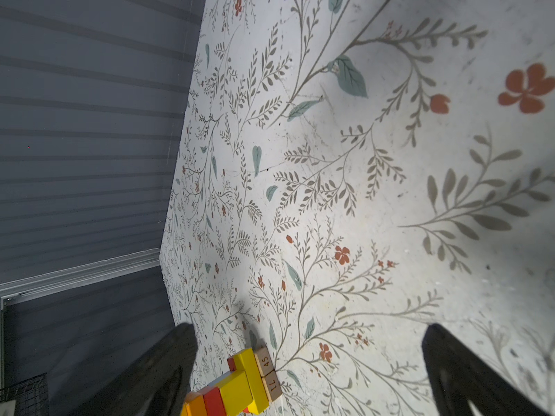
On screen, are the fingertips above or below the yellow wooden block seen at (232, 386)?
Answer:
above
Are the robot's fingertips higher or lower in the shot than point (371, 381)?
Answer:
higher
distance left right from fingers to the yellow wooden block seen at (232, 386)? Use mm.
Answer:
left by 81
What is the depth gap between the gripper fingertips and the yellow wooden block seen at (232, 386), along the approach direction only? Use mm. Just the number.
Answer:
81
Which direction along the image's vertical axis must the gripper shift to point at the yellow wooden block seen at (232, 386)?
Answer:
down
